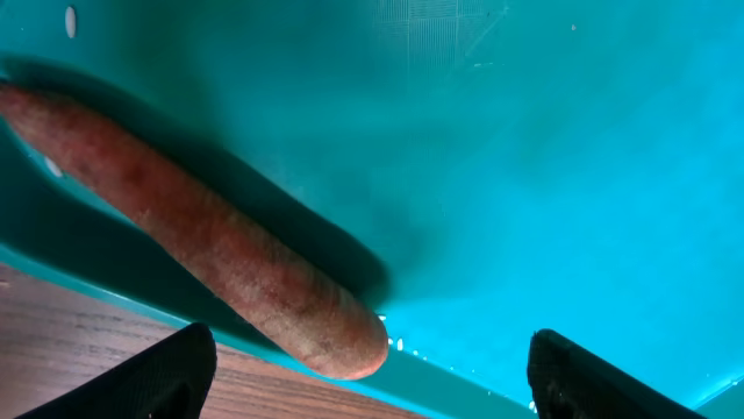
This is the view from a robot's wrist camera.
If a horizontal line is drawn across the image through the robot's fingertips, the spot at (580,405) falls below it.
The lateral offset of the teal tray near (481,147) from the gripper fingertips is 3 centimeters to the right.
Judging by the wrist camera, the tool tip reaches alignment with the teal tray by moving up.
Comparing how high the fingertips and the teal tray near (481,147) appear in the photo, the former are lower.
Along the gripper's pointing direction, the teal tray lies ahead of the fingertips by 4 centimeters.
